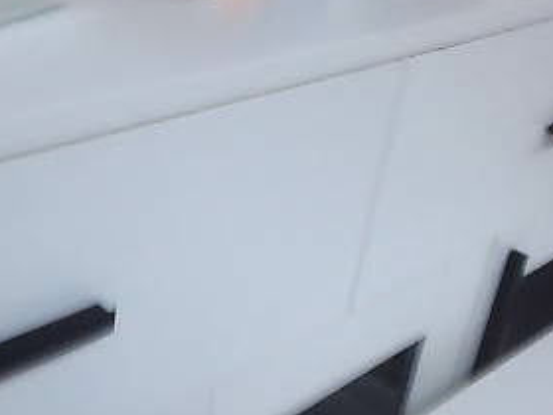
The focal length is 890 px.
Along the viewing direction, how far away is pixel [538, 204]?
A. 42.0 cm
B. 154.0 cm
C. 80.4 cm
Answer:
C
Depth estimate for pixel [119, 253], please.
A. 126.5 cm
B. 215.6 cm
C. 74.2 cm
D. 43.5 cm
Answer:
D
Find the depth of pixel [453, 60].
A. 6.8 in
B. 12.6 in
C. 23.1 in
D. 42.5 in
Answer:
C
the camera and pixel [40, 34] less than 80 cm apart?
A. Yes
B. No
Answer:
A
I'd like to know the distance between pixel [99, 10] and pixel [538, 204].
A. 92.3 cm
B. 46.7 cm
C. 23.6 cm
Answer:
B
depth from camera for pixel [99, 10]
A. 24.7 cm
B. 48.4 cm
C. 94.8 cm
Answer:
B
